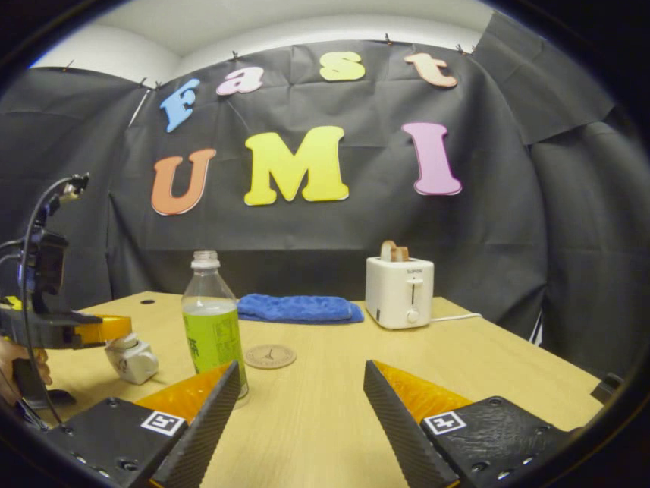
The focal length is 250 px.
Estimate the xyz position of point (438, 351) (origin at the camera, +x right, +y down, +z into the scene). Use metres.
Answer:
(0.208, 0.213, 0.364)

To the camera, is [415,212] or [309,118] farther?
[309,118]

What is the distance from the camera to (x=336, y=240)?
75.3 cm

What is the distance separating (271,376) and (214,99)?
1297 millimetres

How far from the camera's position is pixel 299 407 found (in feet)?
0.765

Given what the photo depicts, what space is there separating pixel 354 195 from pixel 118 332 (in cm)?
71.7

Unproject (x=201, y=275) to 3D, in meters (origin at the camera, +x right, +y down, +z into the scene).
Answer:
(-0.133, 0.037, 0.237)

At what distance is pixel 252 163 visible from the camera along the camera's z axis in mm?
836

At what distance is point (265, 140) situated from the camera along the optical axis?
83.5 centimetres

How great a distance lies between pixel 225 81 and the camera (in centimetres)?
91.8

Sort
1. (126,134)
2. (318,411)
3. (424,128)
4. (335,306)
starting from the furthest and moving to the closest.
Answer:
(126,134) → (424,128) → (335,306) → (318,411)

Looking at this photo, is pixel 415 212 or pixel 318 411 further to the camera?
pixel 415 212

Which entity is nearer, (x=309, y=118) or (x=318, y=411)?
(x=318, y=411)

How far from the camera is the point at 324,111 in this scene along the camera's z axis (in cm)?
81.0

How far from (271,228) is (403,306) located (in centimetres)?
51.0

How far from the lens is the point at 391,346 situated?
1.345 feet

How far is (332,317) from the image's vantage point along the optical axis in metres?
0.552

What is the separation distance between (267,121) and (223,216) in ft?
1.553

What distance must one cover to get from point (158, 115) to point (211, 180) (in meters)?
0.754

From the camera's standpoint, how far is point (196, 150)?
2.912ft

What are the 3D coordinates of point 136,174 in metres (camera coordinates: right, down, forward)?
(-0.946, -0.427, 0.925)

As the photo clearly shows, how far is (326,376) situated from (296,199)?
621mm

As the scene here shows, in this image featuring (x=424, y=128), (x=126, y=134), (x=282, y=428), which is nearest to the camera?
(x=282, y=428)
